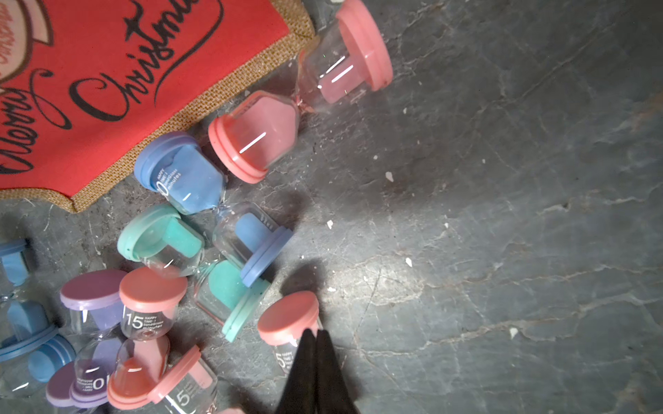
what is distance of point (x=499, y=108) to the camera
1) 7.3 cm
2) 13.4 cm
3) 2.1 cm
4) 3.9 cm
=> 2) 13.4 cm
Can you see whether point (x=174, y=44) or point (x=494, y=380) is farther from the camera?
1) point (x=174, y=44)
2) point (x=494, y=380)
=> 2) point (x=494, y=380)
Which sits further from the lens, point (x=373, y=76) or point (x=462, y=387)?
1) point (x=462, y=387)
2) point (x=373, y=76)
=> 1) point (x=462, y=387)
What distance separates point (x=86, y=87) from the camera?
1) 51.5 cm
2) 101.2 cm
3) 26.2 cm
4) 13.4 cm
=> 4) 13.4 cm
i need the depth for point (x=371, y=229)
1) 9.0 cm
2) 16.3 cm
3) 4.9 cm
=> 2) 16.3 cm
